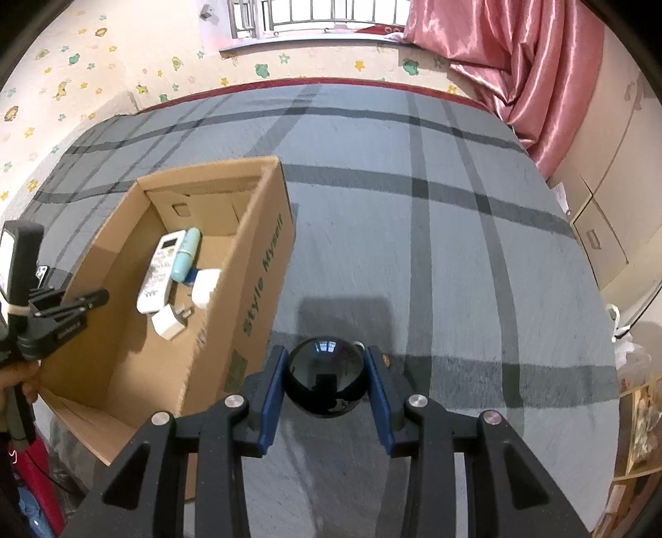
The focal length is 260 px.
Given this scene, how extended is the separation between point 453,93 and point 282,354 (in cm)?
130.6

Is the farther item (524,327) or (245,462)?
(524,327)

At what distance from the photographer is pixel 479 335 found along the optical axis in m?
0.241

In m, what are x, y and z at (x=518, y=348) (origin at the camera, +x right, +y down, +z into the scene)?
(0.220, 0.070, 0.226)

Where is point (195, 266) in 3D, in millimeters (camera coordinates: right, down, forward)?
(-174, -28, 307)

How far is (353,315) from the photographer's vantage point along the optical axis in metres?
0.263

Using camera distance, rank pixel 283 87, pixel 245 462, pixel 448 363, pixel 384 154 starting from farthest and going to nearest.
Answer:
pixel 283 87, pixel 384 154, pixel 448 363, pixel 245 462

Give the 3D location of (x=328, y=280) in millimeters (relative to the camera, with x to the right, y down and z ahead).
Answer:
(2, -7, 286)

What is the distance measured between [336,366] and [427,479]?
0.060 meters

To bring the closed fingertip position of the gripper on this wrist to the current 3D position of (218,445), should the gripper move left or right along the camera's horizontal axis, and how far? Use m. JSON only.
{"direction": "left", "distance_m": 0.030}

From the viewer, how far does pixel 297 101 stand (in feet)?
1.913

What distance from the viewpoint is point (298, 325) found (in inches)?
10.18

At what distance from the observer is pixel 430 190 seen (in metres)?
0.369

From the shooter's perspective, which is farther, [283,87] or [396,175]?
[283,87]

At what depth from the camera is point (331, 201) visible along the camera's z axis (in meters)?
0.357

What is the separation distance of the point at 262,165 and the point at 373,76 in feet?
3.528

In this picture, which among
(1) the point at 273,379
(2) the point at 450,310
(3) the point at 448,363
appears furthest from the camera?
(2) the point at 450,310

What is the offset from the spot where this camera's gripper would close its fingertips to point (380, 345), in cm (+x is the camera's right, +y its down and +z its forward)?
(5.3, 2.1, 11.5)

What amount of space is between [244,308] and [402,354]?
0.509 feet

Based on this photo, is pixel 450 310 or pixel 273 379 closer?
pixel 273 379

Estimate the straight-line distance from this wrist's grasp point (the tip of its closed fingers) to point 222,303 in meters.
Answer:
0.077

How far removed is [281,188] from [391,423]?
233 millimetres

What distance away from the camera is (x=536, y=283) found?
0.269 m

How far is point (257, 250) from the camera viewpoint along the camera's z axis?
0.201 m

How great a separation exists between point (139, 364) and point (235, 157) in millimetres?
416

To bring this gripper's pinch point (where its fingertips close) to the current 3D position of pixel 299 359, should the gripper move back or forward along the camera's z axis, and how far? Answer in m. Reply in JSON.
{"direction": "back", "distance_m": 0.028}

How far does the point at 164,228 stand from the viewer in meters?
0.329
